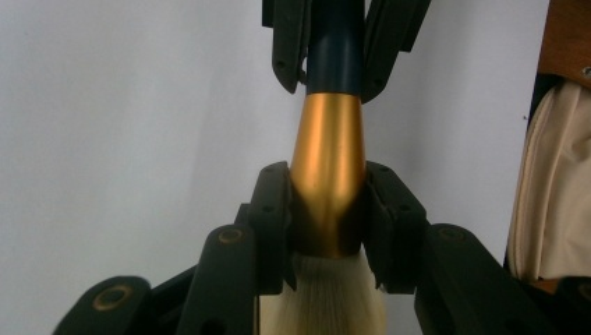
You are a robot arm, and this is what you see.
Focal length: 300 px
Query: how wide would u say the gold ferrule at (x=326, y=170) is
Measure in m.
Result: About 0.019 meters
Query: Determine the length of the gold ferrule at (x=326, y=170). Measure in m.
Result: About 0.041 meters
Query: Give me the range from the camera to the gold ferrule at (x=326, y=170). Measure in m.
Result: About 0.075 meters
